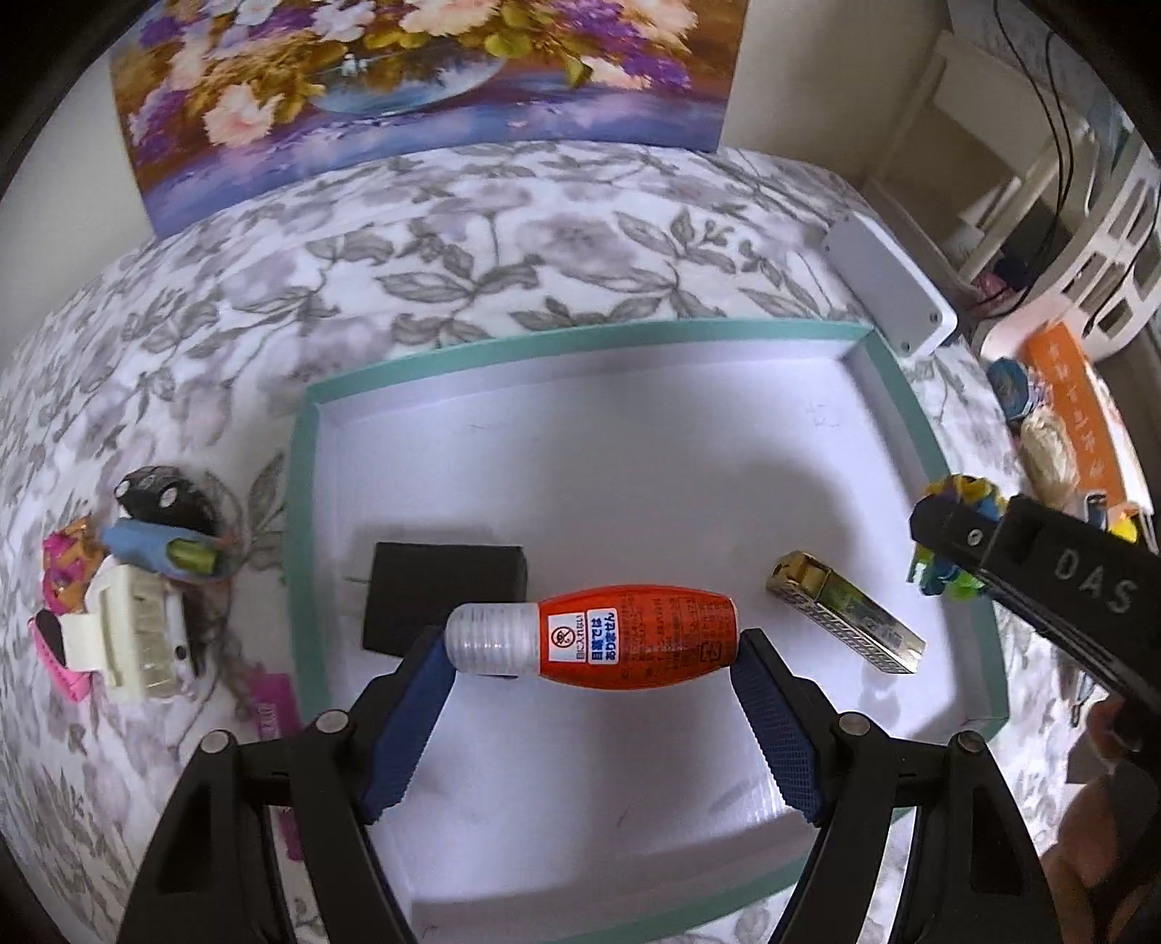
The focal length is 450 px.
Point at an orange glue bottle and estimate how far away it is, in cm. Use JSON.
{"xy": [625, 637], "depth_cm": 10.5}
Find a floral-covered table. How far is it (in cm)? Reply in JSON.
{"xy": [507, 211], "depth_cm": 24.2}
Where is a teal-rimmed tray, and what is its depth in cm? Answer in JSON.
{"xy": [581, 338], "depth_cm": 17.8}
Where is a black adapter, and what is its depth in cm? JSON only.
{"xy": [442, 592], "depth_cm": 13.3}
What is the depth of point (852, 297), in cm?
25.6
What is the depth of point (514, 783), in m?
0.139
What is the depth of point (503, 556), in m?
0.137
